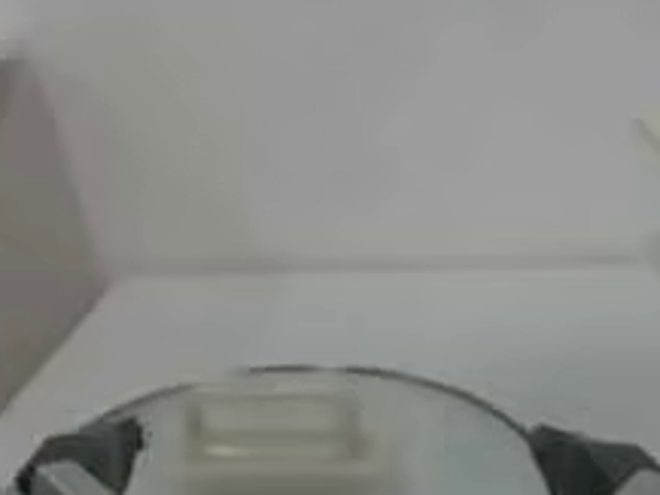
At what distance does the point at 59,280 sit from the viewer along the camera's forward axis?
2.943 feet

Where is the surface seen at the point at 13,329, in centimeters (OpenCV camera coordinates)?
(-29.2, 7.5, 91.9)

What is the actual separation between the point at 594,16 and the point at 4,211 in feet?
1.735

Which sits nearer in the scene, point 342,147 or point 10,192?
point 342,147

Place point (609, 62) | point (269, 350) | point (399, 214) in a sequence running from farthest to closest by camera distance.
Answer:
point (399, 214) > point (609, 62) > point (269, 350)

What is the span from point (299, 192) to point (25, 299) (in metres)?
0.277

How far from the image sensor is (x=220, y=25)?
2.669 feet

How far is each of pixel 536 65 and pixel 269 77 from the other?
0.214 m

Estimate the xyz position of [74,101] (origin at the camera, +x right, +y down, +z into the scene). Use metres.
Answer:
(-0.220, -0.126, 0.852)

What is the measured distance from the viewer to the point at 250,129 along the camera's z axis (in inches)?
32.74

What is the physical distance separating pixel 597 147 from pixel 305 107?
0.234 m

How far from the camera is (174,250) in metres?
0.868

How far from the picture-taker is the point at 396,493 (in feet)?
1.704

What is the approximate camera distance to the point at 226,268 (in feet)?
2.828

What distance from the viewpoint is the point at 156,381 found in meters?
0.666

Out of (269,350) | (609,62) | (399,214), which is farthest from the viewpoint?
(399,214)

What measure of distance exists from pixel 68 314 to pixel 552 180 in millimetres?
439

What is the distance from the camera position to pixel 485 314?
28.46 inches

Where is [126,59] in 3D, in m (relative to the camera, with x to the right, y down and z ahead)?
(-0.172, -0.159, 0.834)

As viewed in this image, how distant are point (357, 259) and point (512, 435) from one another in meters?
0.305

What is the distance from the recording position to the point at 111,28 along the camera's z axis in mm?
829

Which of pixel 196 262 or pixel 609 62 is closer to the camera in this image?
pixel 609 62
